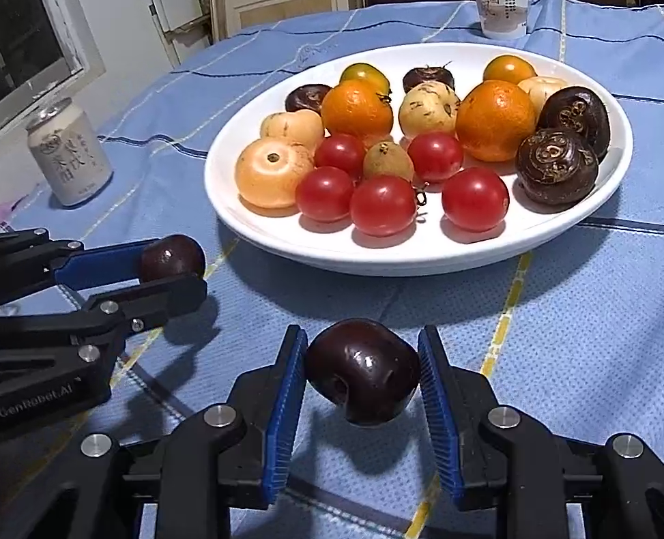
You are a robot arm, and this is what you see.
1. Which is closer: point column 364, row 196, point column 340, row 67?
Point column 364, row 196.
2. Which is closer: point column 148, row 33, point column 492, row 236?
Point column 492, row 236.
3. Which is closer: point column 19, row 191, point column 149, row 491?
Point column 149, row 491.
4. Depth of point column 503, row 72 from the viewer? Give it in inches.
Approximately 9.6 inches.
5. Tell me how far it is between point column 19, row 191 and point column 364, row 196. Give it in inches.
Approximately 52.1 inches.
